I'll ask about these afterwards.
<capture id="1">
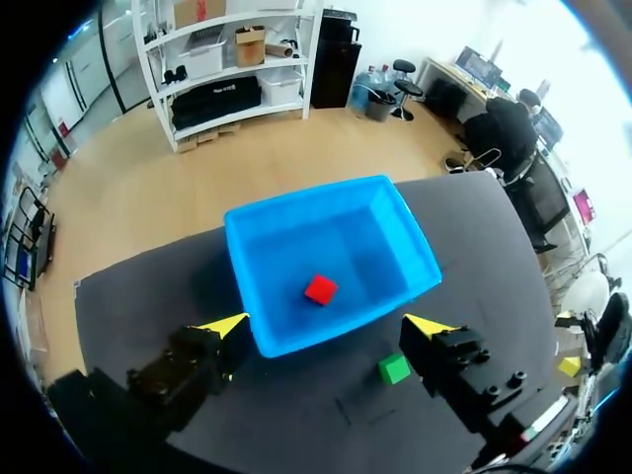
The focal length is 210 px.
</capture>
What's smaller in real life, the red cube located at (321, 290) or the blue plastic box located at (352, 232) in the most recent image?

red cube

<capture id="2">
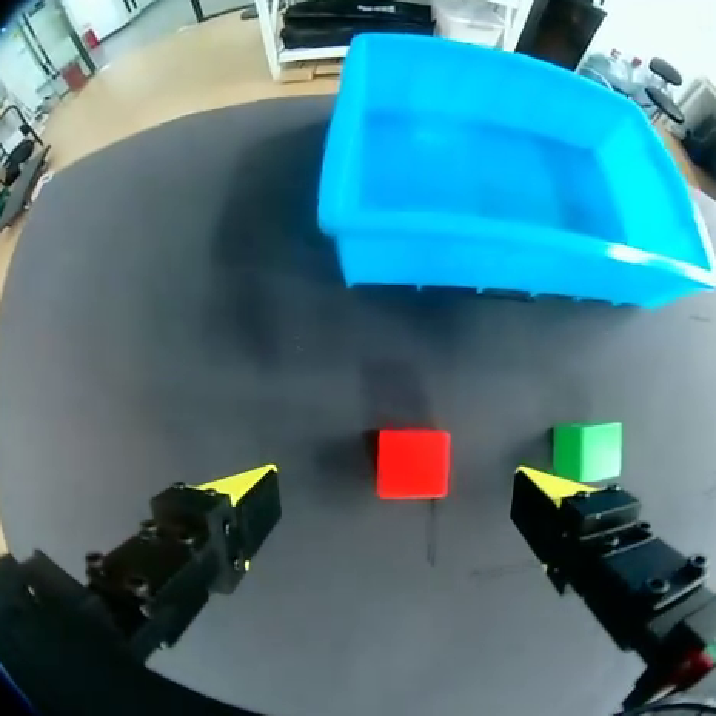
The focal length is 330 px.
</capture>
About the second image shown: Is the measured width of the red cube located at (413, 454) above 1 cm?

Yes.

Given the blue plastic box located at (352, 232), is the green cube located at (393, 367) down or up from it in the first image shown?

down

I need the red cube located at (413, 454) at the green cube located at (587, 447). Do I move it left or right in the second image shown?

right

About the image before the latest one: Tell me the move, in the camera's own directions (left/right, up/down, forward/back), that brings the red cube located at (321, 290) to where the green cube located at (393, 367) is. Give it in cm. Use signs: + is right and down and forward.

(9.0, 10.1, -2.2)

